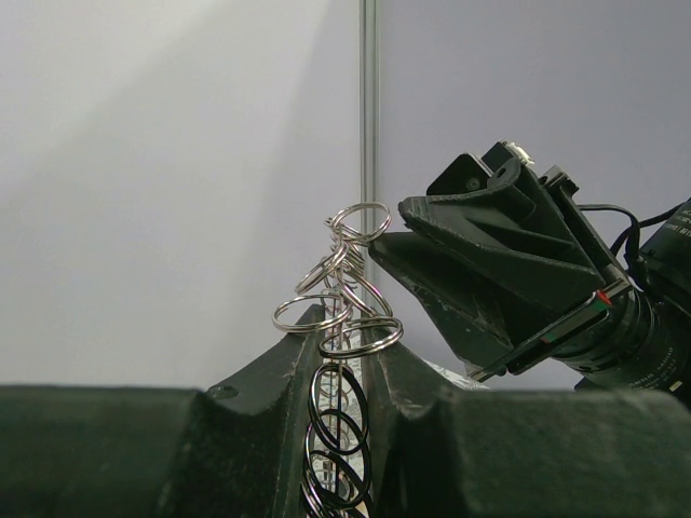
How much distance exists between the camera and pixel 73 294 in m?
0.60

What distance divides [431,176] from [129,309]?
609 mm

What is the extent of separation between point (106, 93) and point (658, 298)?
66.6 cm

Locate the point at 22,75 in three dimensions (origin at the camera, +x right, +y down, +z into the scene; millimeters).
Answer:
(-400, -233, 509)

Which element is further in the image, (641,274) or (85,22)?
(85,22)

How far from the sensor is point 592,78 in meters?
0.62

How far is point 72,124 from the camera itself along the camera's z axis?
0.56 metres

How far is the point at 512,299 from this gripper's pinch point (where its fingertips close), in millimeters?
73

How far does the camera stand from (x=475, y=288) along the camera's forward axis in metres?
0.17

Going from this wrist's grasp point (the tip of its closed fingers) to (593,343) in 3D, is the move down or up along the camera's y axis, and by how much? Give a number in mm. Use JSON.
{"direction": "down", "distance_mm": 21}

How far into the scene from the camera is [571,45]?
630 mm

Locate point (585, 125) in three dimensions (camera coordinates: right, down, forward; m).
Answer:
(0.367, -0.215, 0.642)

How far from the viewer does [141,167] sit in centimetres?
62.9

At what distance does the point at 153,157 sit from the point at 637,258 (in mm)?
633

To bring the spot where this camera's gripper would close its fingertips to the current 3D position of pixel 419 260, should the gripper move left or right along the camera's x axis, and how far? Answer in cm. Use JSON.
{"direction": "right", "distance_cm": 3.0}

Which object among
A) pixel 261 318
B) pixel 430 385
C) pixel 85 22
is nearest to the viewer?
pixel 430 385

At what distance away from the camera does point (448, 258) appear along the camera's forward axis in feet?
0.54

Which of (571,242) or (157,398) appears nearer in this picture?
(157,398)

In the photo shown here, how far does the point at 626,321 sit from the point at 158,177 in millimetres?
641

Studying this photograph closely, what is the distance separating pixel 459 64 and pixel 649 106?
0.32m

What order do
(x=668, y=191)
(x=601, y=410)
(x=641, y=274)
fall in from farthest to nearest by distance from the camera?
(x=668, y=191)
(x=641, y=274)
(x=601, y=410)

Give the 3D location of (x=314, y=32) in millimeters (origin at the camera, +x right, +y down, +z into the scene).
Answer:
(-64, -442, 793)

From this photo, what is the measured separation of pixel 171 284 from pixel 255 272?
0.17 meters

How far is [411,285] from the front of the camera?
0.16 metres

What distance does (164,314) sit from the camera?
2.306ft

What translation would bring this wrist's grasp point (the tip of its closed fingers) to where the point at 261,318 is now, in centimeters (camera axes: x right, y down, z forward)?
(-17.1, 9.1, 70.2)

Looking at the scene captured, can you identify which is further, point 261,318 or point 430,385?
point 261,318
